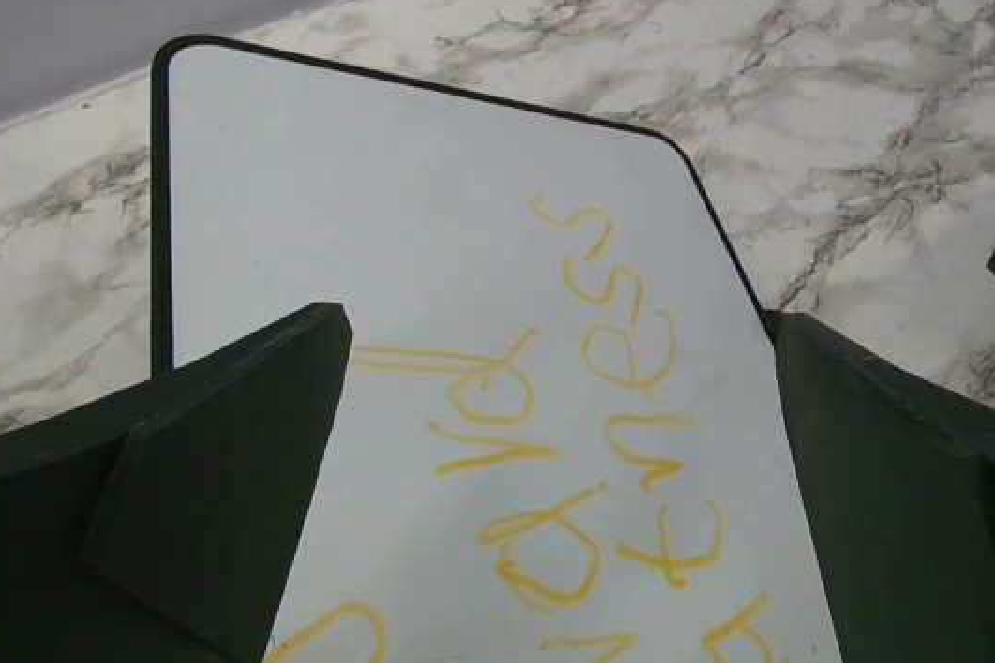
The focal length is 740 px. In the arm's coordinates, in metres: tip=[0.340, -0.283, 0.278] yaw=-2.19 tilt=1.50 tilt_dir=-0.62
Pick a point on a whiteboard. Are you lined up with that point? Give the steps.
Whiteboard: at (555, 493)
Going straight down, the gripper lands at: (548, 519)
Gap right in the picture: about 0.002 m
Gap up in the picture: about 0.010 m
Picture right, in the arm's axes = (cos(yaw), sin(yaw)) = (cos(-2.19), sin(-2.19)) = (-0.580, -0.814)
Picture up, in the arm's axes = (-sin(yaw), cos(yaw)) = (0.814, -0.580)
Move = gap right * picture right + gap up * picture up = 0.002 * (-0.580, -0.814) + 0.010 * (0.814, -0.580) = (0.007, -0.007) m
New position = tip + move = (0.340, -0.283) + (0.007, -0.007) = (0.347, -0.290) m
Length of the move = sqrt(0.007^2 + (-0.007)^2) = 0.010 m
Lined up (within 0.02 m)? 0.010 < 0.02, so yes
